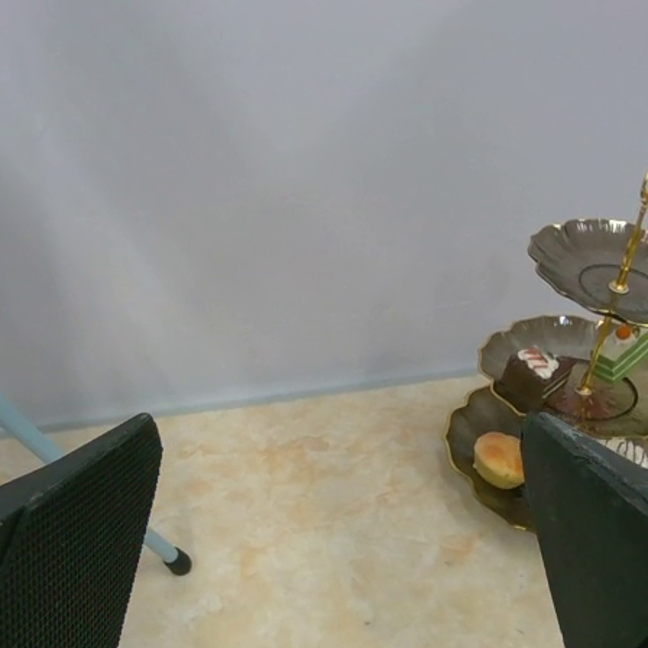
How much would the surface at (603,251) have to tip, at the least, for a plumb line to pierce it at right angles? roughly 25 degrees
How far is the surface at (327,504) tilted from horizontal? roughly 0 degrees
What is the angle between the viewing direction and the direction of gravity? roughly 58 degrees
